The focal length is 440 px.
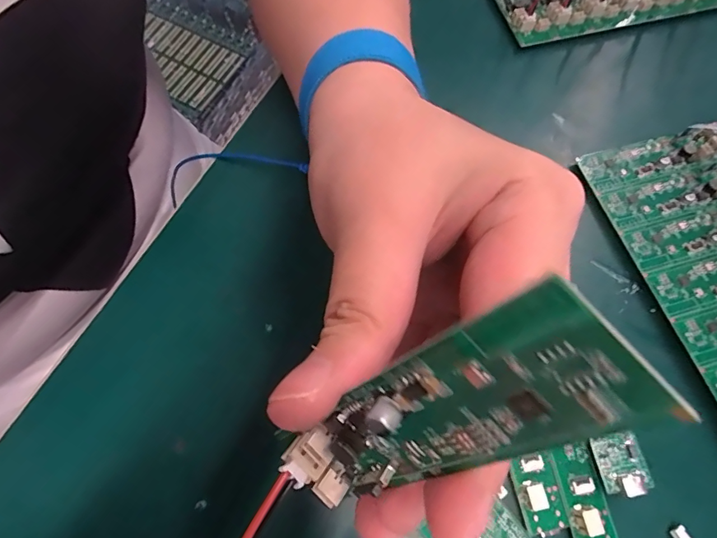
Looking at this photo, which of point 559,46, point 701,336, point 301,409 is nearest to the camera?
point 301,409

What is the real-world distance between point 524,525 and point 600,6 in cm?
27.2

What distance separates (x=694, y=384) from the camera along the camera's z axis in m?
0.181

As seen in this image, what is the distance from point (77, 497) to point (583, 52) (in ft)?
1.119

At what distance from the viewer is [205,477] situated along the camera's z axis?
19.6 cm

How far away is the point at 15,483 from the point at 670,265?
0.293 metres

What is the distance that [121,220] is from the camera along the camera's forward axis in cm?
26.0

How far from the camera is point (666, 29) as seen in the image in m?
0.264

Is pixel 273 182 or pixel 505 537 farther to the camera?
pixel 273 182

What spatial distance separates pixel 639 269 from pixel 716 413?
64mm

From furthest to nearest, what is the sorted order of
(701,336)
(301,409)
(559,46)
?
(559,46)
(701,336)
(301,409)

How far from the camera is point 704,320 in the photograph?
0.188 meters

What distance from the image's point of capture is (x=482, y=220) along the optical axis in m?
0.100

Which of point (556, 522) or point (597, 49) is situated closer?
point (556, 522)

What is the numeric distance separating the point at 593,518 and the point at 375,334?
0.131 metres

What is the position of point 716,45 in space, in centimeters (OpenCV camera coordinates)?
(22.9, -14.3, 27.6)

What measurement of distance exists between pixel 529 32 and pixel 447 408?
0.838 ft

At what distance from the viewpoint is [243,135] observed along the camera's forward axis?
22.6 centimetres

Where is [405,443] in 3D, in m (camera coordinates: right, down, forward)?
(0.009, 0.031, 0.079)

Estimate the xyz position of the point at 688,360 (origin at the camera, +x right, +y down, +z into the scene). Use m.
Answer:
(0.139, 0.038, 0.184)

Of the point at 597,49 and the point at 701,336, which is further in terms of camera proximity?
the point at 597,49

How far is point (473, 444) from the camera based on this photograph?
0.069 m

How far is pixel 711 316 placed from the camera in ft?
0.620
